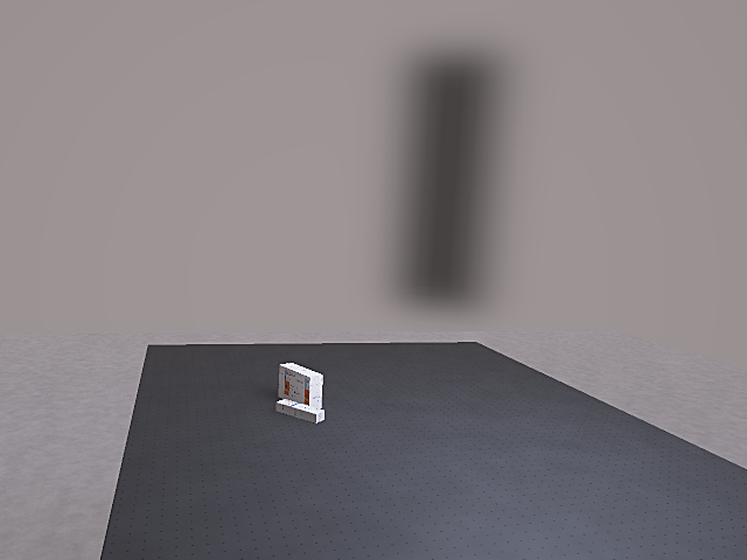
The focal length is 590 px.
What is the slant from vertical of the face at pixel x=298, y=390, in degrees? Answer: 0 degrees.
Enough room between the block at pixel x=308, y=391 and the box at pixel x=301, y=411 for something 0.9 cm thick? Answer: Yes.
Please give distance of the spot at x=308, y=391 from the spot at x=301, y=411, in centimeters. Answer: 4.5 cm.
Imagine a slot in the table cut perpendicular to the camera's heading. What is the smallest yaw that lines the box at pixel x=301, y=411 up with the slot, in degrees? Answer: 31 degrees.
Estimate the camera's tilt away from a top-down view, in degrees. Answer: 83 degrees.
